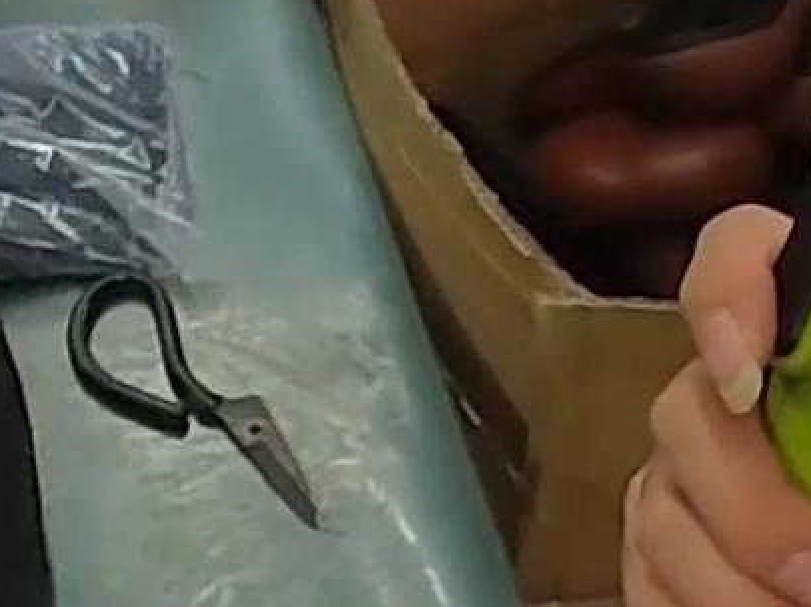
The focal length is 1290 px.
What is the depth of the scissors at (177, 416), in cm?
58.0
